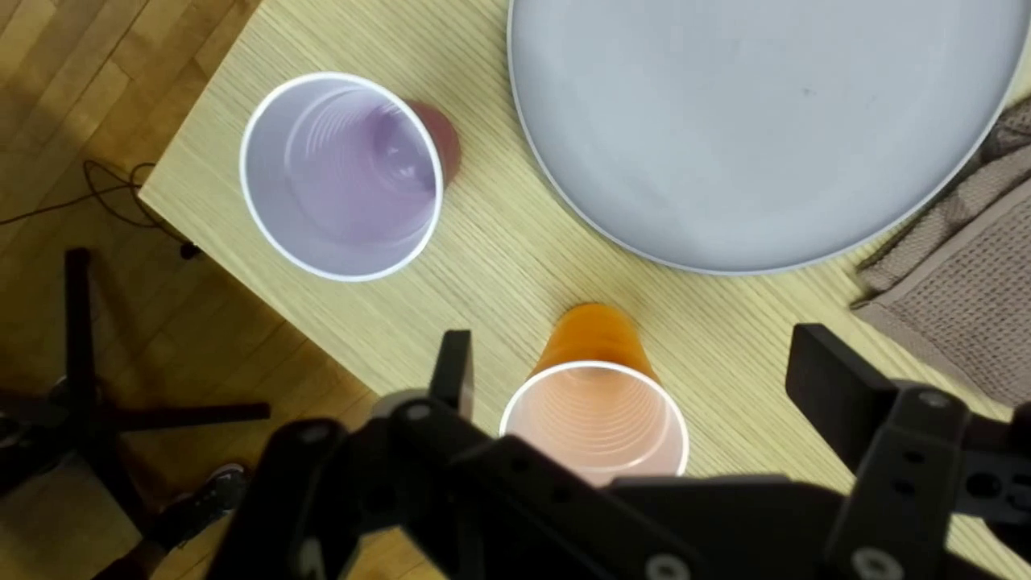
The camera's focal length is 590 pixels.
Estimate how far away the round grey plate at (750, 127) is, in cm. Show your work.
Physical size ≈ 24.6 cm
Edges: (527, 137), (983, 137)
Apparent size = 983 - 527 = 456 px
Distance from the camera = focal length · physical size / apparent size = 590 · 24.6 / 456 = 31.8 cm
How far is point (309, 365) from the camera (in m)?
1.28
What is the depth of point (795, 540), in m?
0.08
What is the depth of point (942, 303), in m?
0.35
